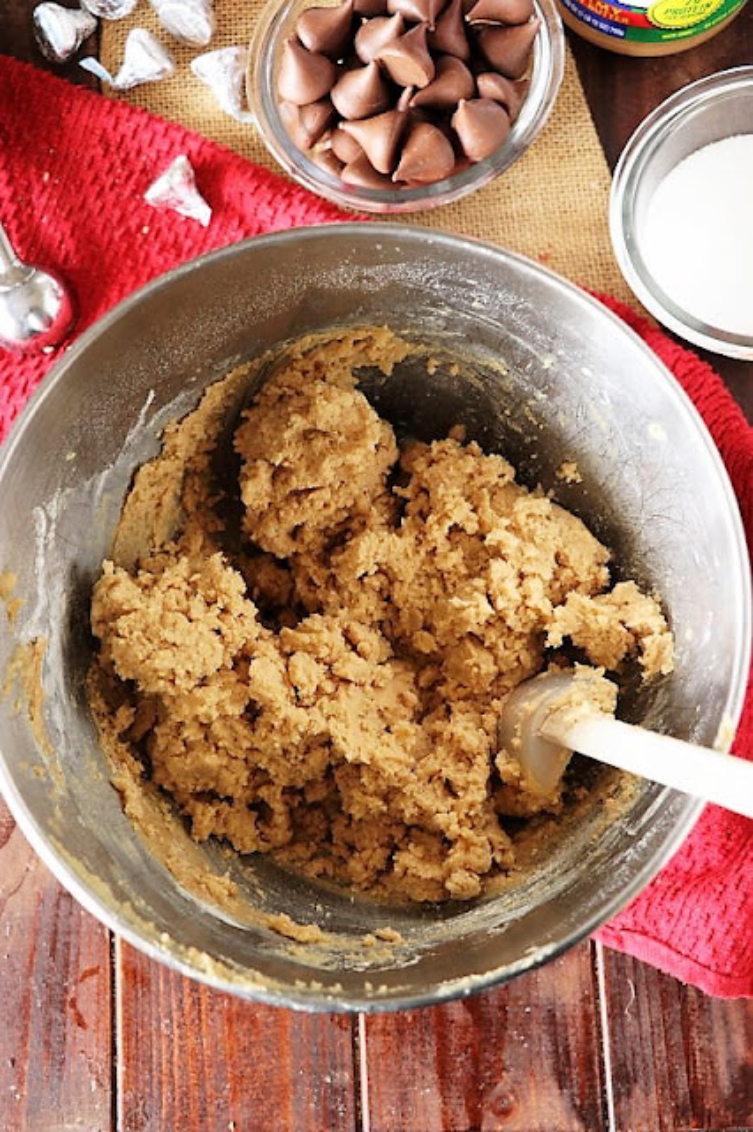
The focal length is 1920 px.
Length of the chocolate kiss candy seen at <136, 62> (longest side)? It's 2.9cm long.
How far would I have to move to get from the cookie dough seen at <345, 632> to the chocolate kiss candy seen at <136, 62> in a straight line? About 22.5cm, straight-line.
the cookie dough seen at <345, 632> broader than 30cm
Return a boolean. False
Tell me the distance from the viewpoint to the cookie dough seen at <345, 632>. I'd estimate 63.7cm.
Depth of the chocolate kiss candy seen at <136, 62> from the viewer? About 69.5cm from the camera.
